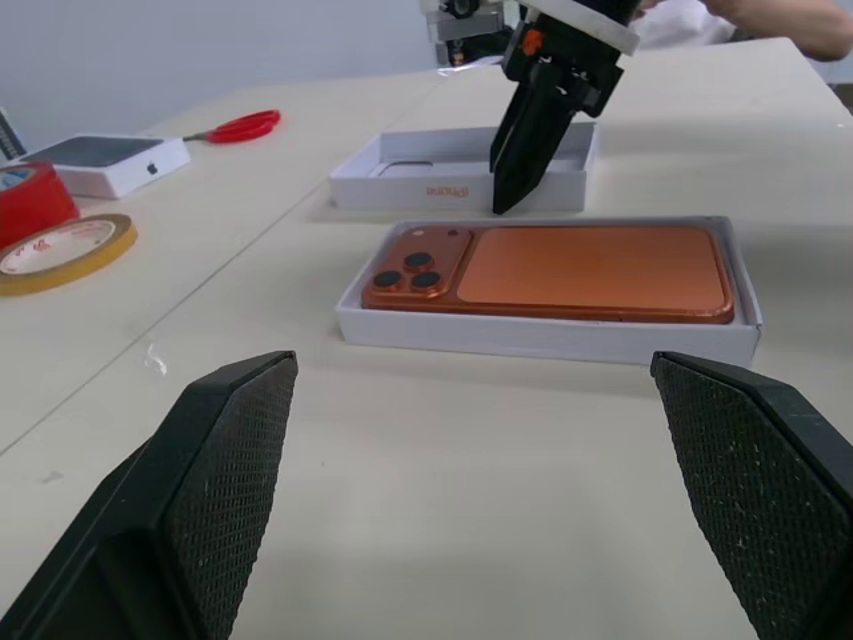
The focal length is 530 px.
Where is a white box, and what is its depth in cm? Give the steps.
Pixel: (545, 336)
Opposite edges: (348, 285), (753, 291)
Span in the image = sqrt((753 - 348)^2 + (291 - 285)^2) = 405 px
Physical span ≈ 17.3 cm
Depth = focal length * physical span / span in the image = 530 * 17.3 / 405 = 22.6 cm
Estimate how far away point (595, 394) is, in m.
0.20
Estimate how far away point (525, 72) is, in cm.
27.9
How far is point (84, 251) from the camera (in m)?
0.40
